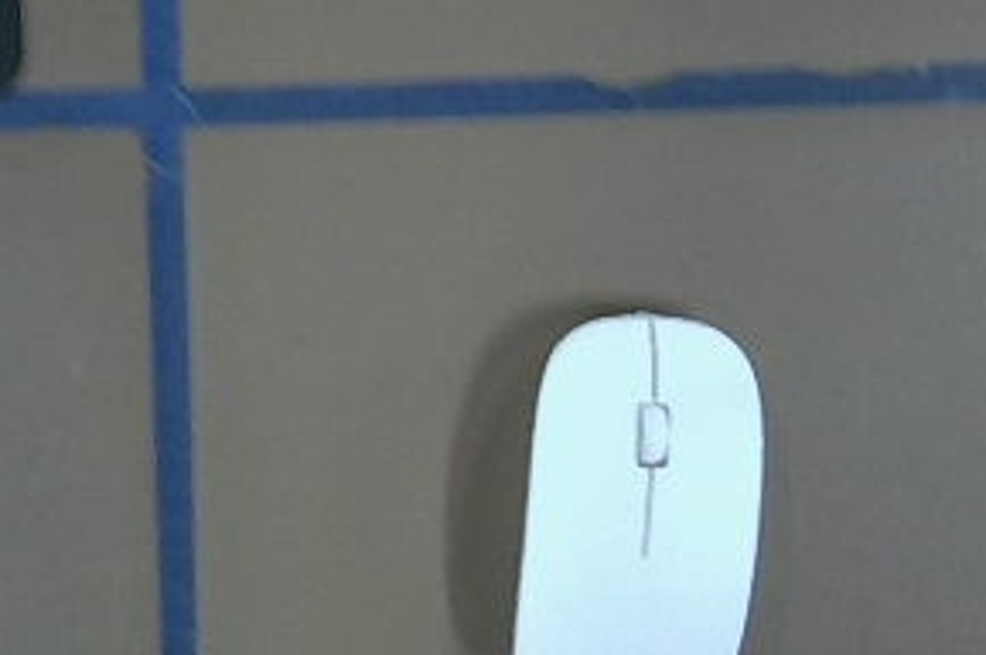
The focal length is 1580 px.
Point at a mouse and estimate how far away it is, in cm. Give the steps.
Pixel: (643, 469)
Edge pixels: (528, 515), (759, 536)
Span in pixels = √((759 - 528)² + (536 - 515)²) = 232 px
Real span ≈ 5.8 cm
Depth = focal length · real span / span in pixels = 1580 · 5.8 / 232 = 39.5 cm
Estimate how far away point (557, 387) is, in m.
0.393
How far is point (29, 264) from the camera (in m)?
0.400
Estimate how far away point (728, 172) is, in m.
0.397
